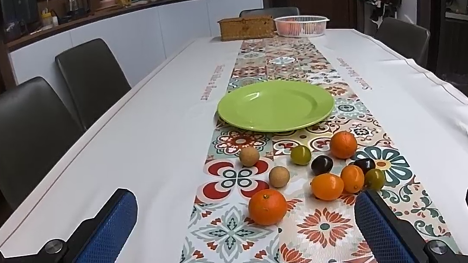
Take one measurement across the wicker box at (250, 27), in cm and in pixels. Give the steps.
Real span ≈ 25.2 cm
Edge pixels: (220, 29), (274, 26)
Span in pixels = √((274 − 220)² + (29 − 26)²) = 54 px
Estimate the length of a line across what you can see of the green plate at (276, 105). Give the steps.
Real span ≈ 21.4 cm
Edge pixels: (218, 106), (332, 106)
Span in pixels = 332 − 218 = 114 px
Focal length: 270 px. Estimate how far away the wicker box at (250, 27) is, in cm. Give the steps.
Distance from the camera = focal length × real span / span in pixels = 270 × 25.2 / 54 = 126.0 cm
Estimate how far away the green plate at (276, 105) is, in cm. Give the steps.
Distance from the camera = focal length × real span / span in pixels = 270 × 21.4 / 114 = 50.7 cm
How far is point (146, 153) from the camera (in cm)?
41.8
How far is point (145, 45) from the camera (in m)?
1.826
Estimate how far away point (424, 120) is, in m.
0.418
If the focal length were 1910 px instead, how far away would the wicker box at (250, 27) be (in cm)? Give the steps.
Distance from the camera = focal length × real span / span in pixels = 1910 × 25.2 / 54 = 891.3 cm
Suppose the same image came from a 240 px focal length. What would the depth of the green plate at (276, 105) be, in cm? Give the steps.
Distance from the camera = focal length × real span / span in pixels = 240 × 21.4 / 114 = 45.1 cm
